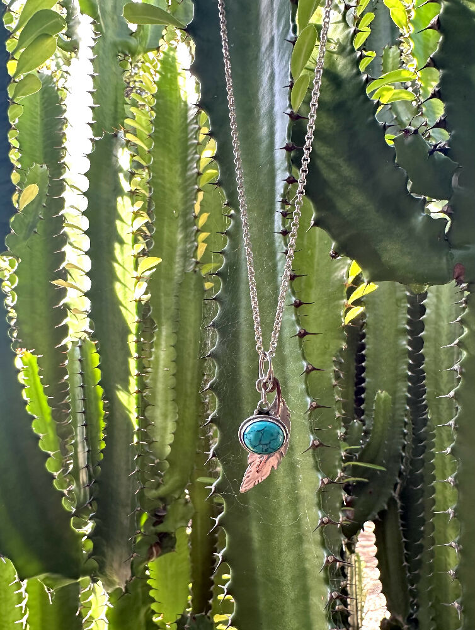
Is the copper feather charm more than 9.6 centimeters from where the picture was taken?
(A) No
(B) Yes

B

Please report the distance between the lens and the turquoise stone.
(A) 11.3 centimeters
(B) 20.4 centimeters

B

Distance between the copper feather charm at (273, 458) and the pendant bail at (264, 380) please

2.1 centimeters

